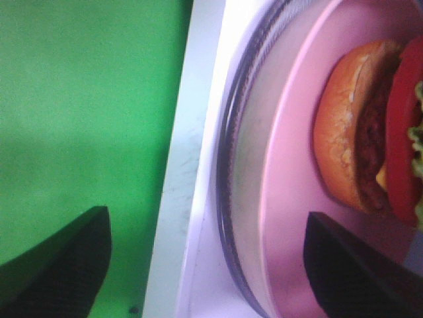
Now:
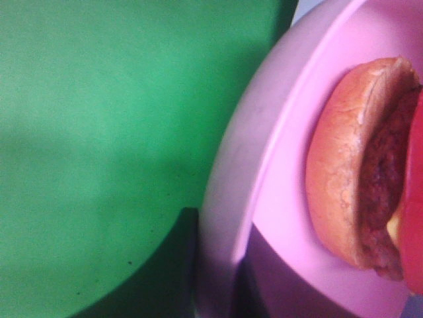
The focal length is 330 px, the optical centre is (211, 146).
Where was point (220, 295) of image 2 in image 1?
moved
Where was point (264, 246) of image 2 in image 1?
on the gripper
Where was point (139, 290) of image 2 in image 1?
on the gripper
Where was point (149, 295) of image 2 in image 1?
on the gripper
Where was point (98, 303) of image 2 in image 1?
on the gripper
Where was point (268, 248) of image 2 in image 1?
on the gripper
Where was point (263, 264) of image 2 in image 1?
on the gripper
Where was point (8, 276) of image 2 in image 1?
out of view
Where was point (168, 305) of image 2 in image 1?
on the gripper
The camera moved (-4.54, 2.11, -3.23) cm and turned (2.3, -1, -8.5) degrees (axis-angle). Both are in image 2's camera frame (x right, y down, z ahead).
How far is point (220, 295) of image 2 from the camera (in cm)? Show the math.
Same point in image 1: it moved, so can't triangulate
Depth by eye ≈ 8.4 cm
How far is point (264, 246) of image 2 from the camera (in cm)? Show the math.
Same point in image 1: it moves with the camera, so can't triangulate
Depth by eye ≈ 8.9 cm
